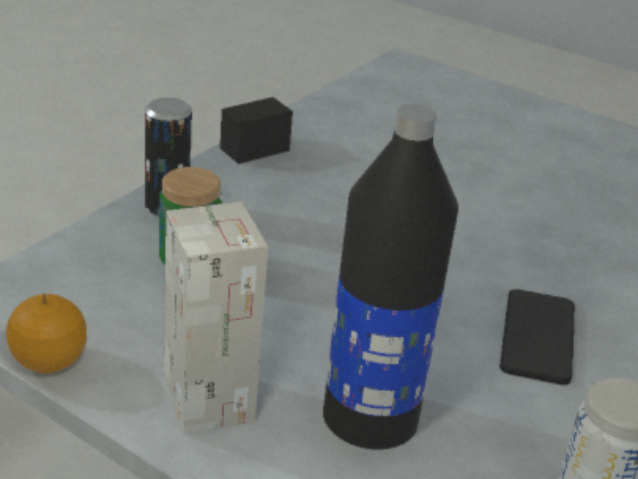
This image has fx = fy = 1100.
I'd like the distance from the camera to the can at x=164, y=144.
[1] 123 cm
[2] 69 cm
[1]
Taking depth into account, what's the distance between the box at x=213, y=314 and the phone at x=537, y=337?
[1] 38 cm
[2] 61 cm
[1]
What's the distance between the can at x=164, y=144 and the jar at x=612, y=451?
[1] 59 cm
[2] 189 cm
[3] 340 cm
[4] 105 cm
[1]
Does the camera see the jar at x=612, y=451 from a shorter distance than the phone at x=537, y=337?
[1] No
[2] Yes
[2]
